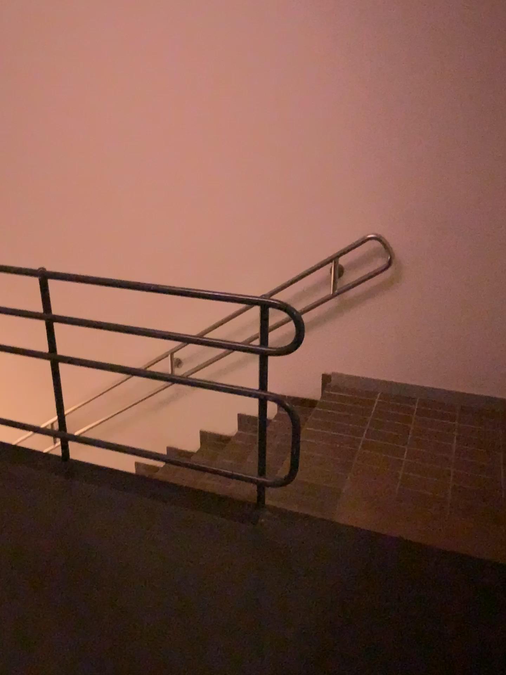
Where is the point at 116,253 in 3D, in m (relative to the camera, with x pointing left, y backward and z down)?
(0.85, -3.52, -0.48)

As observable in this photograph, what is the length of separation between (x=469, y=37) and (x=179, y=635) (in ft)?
8.50

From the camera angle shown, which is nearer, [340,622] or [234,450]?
[340,622]

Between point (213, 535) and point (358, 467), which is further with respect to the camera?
point (358, 467)

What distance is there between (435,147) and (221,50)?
1175 mm

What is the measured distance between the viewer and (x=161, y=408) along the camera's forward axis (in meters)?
3.83

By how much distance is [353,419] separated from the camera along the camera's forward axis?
293 cm

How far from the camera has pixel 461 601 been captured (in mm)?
1825

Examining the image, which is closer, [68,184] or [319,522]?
[319,522]

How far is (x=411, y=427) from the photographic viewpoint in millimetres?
2830

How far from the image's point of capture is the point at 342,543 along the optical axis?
2.07 meters

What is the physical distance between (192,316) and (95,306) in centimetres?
62

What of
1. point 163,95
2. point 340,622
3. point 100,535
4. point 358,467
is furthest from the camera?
point 163,95

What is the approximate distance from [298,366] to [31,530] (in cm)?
174

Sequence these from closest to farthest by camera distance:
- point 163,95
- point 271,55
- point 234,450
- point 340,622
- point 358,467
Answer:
point 340,622 < point 358,467 < point 271,55 < point 163,95 < point 234,450

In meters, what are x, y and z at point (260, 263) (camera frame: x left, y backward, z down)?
(-0.05, -3.18, -0.38)

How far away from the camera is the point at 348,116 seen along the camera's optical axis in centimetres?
273

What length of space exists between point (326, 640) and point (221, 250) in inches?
83.9

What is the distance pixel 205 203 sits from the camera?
3166 mm

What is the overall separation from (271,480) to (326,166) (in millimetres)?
1599

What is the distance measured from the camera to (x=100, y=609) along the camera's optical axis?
1.79 meters

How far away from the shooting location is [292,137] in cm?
286

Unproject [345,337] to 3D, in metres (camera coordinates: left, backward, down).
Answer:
(-0.53, -3.17, 0.04)
